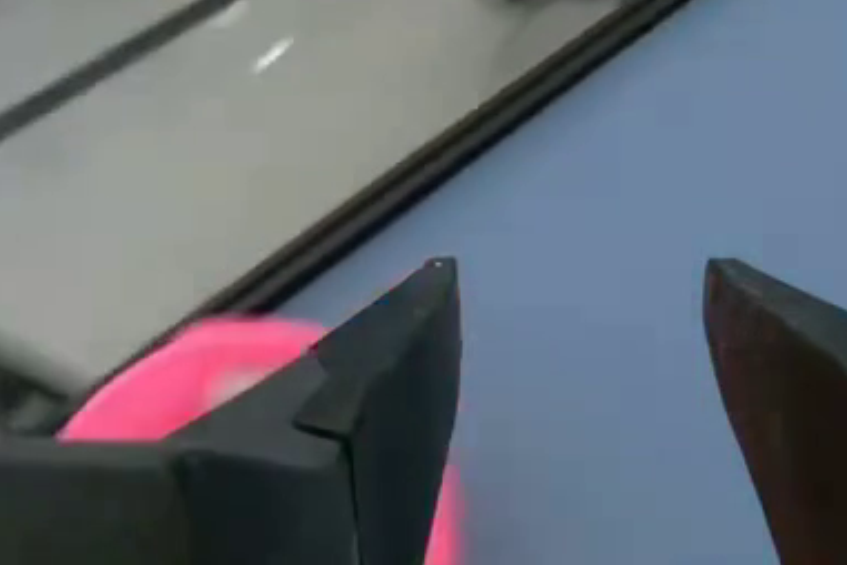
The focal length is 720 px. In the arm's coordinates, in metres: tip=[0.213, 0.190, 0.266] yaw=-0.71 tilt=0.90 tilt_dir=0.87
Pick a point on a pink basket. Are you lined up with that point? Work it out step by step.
Pink basket: at (198, 383)
Where the gripper would land if lowered vertically: (552, 520)
Error right in the image: about -0.139 m
Error up in the image: about 0.037 m
Image right, in the arm's axes = (cos(yaw), sin(yaw)) = (cos(-0.71), sin(-0.71)) = (0.758, -0.652)
Image up, in the arm's axes = (-sin(yaw), cos(yaw)) = (0.652, 0.758)
Move = error right * image right + error up * image up = -0.139 * (0.758, -0.652) + 0.037 * (0.652, 0.758) = (-0.081, 0.119) m
New position = tip + move = (0.213, 0.190) + (-0.081, 0.119) = (0.132, 0.309) m
Length of the move = sqrt((-0.081)^2 + 0.119^2) = 0.144 m
Lined up (within 0.02 m)? 0.144 >= 0.02, so no
